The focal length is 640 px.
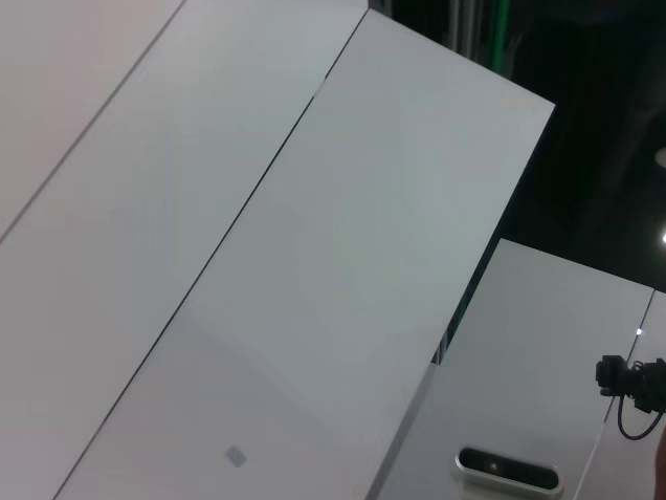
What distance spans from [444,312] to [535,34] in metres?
1.78

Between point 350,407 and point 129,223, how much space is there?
1.313ft

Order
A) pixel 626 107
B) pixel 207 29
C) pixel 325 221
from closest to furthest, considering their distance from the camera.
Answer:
pixel 207 29 → pixel 325 221 → pixel 626 107

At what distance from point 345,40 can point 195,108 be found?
422mm

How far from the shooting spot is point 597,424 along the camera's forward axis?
1330 millimetres

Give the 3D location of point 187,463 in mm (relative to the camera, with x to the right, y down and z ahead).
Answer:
(-195, 288, 863)

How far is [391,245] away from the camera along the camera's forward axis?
3.312 feet

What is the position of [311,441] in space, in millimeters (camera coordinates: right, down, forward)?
(-30, 267, 890)

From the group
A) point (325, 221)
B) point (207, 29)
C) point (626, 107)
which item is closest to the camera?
point (207, 29)

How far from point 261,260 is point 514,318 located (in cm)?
67.7

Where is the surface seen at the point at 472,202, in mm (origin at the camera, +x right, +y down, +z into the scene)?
(230, -78, 1055)

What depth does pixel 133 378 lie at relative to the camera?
87.6 cm

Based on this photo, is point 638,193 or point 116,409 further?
point 638,193

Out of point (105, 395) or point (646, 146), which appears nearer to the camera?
point (105, 395)

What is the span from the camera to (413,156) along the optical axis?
42.41 inches

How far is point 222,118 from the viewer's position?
869 mm

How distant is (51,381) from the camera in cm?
73.7

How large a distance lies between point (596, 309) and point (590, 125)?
130.1 centimetres

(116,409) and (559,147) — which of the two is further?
(559,147)

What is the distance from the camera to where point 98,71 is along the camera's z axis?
25.00 inches

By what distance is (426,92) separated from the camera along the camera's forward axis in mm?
1128

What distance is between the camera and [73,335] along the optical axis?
742 millimetres

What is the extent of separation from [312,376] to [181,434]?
0.20 meters
